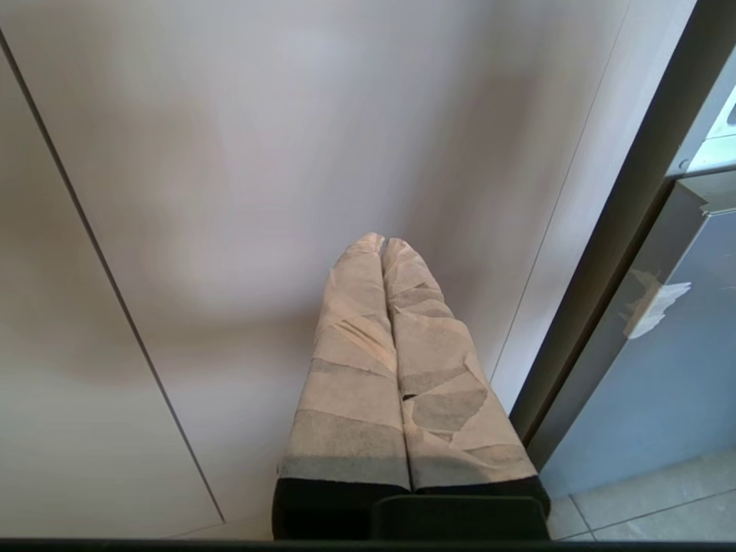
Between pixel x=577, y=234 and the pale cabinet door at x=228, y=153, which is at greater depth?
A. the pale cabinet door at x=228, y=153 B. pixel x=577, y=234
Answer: B. pixel x=577, y=234
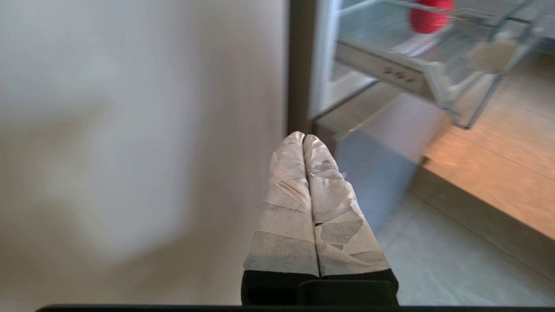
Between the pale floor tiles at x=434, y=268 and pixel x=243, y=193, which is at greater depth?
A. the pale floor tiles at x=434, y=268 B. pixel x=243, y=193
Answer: A. the pale floor tiles at x=434, y=268
